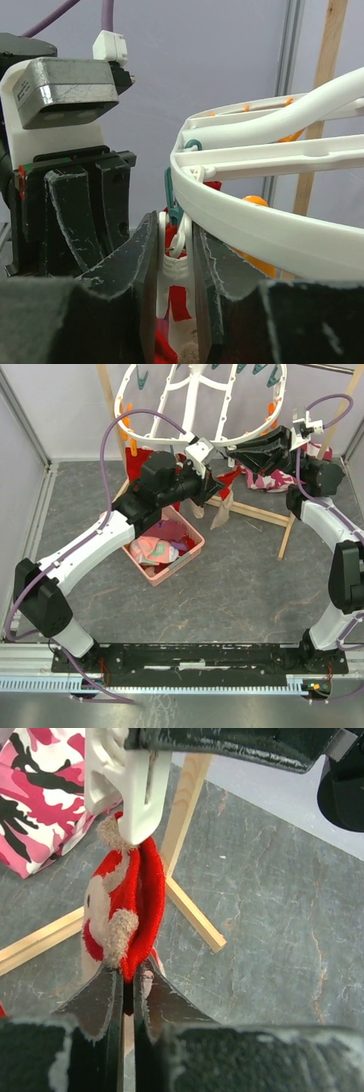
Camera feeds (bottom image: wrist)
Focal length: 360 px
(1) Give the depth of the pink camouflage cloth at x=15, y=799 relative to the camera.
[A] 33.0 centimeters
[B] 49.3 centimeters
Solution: B
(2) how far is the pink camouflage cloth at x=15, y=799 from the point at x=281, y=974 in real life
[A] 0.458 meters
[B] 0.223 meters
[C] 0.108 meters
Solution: A
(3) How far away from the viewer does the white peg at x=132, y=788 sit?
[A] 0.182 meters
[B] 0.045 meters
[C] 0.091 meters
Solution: C
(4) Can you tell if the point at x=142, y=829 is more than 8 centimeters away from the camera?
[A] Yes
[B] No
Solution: A
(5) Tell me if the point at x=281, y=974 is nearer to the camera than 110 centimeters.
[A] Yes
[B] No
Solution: A
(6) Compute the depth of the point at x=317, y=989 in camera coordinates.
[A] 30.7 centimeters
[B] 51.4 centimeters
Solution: B
